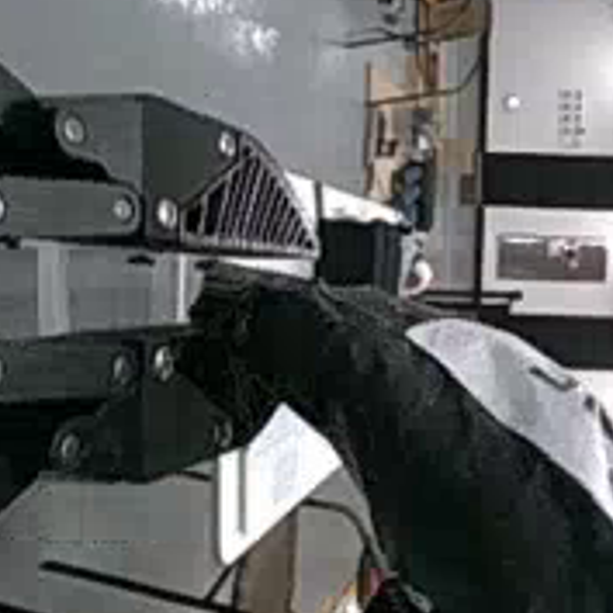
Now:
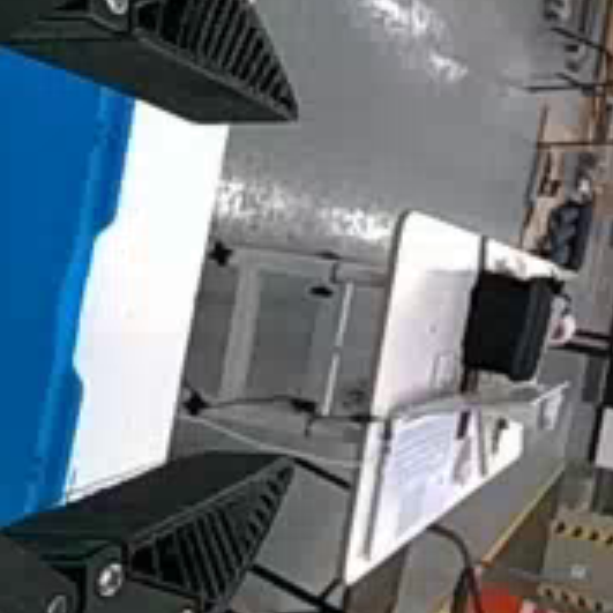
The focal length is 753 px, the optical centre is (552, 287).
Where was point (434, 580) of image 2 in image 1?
[334, 569]
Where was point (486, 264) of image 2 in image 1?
[324, 212]
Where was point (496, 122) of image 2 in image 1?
[320, 86]
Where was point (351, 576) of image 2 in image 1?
[229, 555]
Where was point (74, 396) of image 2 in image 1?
out of view
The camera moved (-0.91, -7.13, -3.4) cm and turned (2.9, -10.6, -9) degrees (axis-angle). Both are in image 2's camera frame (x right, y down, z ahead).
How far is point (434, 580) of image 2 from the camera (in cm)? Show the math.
Same point in image 1: (334, 569)
Lens distortion: small
Corrected for the turn = (334, 569) rotated by (-2.9, 10.6, 9) degrees = (433, 574)
Shift in y = 574 - 580 = -6 px, too small to triangulate
Depth by eye ≈ 432.0 cm
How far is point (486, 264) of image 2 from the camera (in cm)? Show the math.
Same point in image 1: (324, 212)
Lens distortion: small
Corrected for the turn = (324, 212) rotated by (-2.9, 10.6, 9) degrees = (481, 230)
Shift in y = 230 - 264 = -34 px
Pixels from centre = 230 - 287 = -57 px
Depth = (focal length * move down - pixels from centre * move ahead) / shift = (753 * (-7.13) - (-57) * (-3.4)) / (-34) = (-5368.89 - 193.8) / (-34) = -5562.69 / (-34) = 163.6 cm
